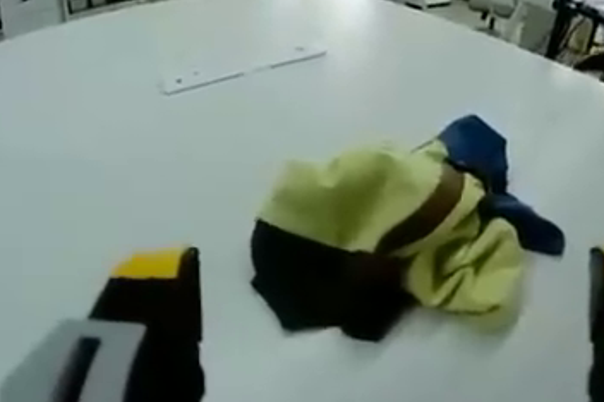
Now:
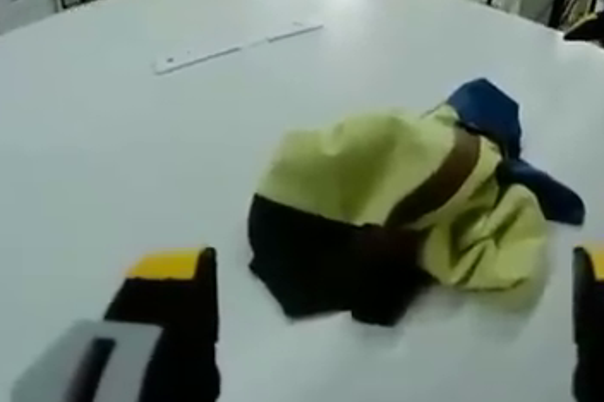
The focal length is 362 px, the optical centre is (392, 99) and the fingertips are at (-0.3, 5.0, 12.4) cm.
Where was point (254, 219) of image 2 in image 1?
[256, 241]
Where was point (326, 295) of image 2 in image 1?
[320, 312]
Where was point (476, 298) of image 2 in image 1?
[456, 319]
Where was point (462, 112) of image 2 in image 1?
[451, 149]
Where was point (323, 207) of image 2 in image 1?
[319, 233]
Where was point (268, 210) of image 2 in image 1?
[269, 234]
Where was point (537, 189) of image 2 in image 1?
[517, 223]
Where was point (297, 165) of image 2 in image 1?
[296, 195]
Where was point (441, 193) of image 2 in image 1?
[427, 224]
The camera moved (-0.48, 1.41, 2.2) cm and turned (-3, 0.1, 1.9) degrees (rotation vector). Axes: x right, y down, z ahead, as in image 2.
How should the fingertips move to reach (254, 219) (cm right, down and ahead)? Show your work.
Same point in image 1: (256, 241)
Lens distortion: too large to triangulate
Depth ≈ 22.0 cm
Right of the camera ≈ -9.2 cm
Down from the camera ≈ 8.0 cm
Offset = (right, down, depth) - fingertips = (-9.2, 8.0, 22.0) - (-0.3, 5.0, 12.4) = (-8.9, 3.0, 9.6) cm
Would the fingertips close on that exact spot? no
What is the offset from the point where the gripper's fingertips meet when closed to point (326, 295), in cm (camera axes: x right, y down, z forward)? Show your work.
Same point in image 1: (320, 312)
Lens distortion: too large to triangulate
Depth ≈ 20.2 cm
Right of the camera ≈ -4.2 cm
Down from the camera ≈ 12.3 cm
Offset = (right, down, depth) - fingertips = (-4.2, 12.3, 20.2) - (-0.3, 5.0, 12.4) = (-3.9, 7.3, 7.8) cm
Would the fingertips close on that exact spot? no
